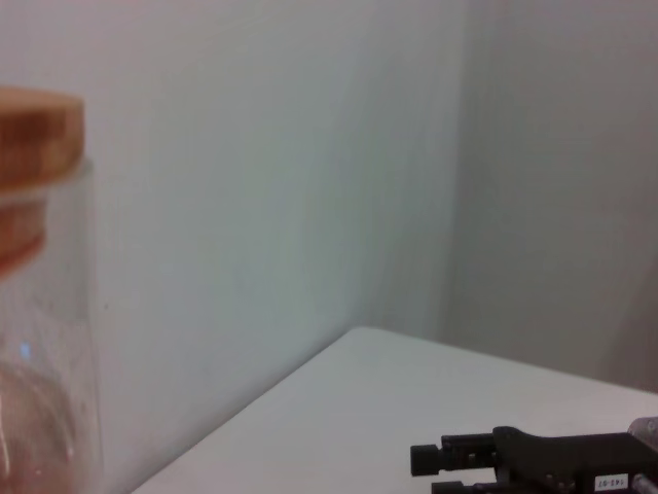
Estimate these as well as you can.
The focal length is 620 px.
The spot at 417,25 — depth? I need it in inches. Approx. 34.0 inches
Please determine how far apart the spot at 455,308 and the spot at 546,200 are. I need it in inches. Approx. 10.0 inches
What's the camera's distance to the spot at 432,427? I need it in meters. Approx. 0.641 meters
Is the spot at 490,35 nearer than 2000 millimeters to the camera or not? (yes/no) Yes
